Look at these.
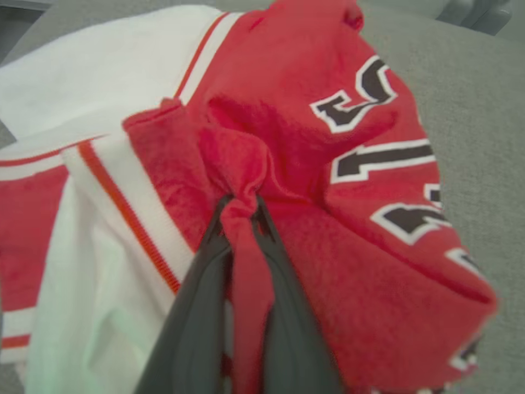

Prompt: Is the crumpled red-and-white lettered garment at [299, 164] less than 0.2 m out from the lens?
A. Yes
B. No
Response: A.

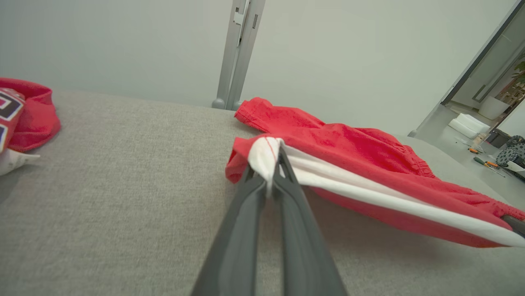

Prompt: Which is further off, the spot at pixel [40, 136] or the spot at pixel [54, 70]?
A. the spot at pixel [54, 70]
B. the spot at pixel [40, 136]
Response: A.

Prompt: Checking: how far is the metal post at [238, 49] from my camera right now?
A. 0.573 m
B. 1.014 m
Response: A.

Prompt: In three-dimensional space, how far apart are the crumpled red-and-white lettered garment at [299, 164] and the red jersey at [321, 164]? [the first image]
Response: 0.008 m

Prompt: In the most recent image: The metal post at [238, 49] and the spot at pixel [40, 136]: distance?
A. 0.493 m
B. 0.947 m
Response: A.

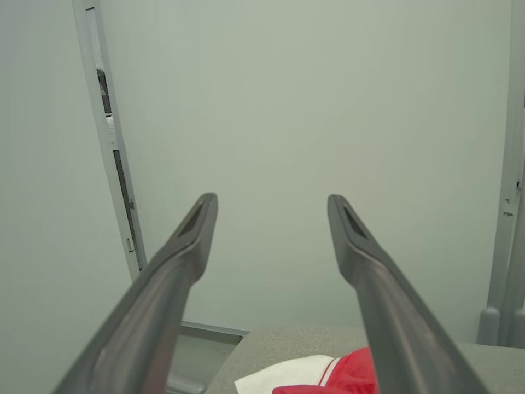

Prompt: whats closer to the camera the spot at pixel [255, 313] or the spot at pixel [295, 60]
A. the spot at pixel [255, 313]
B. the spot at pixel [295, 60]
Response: B.

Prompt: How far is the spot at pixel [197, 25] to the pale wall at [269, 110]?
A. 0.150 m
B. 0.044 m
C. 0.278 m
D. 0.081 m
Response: C.

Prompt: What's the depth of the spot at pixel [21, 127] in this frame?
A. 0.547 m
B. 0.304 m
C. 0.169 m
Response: A.

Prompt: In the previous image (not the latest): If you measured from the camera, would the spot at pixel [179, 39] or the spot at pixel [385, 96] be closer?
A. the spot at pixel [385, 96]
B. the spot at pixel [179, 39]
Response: B.

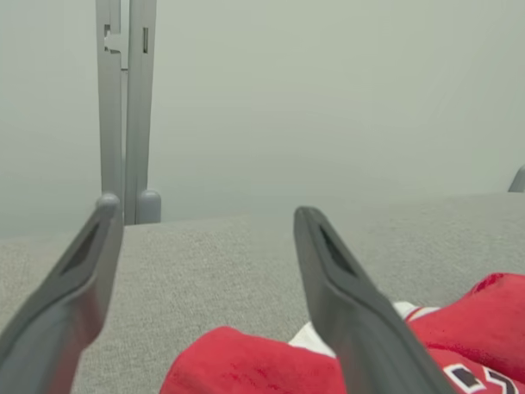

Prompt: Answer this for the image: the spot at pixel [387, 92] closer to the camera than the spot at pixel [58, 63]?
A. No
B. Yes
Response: A.

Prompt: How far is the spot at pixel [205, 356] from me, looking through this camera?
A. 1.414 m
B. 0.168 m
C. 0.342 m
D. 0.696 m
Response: B.

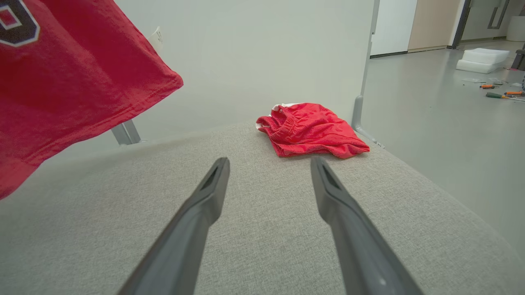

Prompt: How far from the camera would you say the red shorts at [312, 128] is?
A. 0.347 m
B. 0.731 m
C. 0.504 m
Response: A.

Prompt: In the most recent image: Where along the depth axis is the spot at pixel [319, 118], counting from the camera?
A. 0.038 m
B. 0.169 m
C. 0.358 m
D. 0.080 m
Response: C.

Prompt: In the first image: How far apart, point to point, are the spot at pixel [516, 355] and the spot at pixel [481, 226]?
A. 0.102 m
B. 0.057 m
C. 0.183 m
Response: B.

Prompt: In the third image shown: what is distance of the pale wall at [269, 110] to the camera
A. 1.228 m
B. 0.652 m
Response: B.

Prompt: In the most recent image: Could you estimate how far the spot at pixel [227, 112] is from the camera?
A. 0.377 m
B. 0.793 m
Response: B.

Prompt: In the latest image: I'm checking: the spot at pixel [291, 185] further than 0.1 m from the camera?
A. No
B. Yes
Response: B.

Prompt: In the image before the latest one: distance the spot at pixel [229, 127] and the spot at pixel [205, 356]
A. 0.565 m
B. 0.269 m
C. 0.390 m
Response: A.

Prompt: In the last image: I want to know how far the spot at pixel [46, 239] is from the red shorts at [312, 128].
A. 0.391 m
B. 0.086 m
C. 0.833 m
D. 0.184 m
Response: A.

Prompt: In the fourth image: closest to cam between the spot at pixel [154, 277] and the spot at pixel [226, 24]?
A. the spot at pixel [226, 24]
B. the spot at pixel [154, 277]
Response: B.

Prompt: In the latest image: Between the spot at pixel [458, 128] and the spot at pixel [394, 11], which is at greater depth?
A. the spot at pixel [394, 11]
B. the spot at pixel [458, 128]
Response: A.

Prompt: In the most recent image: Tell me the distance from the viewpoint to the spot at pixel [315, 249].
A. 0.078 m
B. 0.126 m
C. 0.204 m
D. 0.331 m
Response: C.

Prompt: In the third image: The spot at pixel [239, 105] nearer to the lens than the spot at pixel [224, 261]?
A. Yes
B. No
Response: A.

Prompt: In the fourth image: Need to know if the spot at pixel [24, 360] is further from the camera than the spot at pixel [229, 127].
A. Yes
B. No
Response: B.

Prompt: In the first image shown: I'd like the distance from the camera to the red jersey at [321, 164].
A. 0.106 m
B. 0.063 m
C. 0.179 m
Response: A.

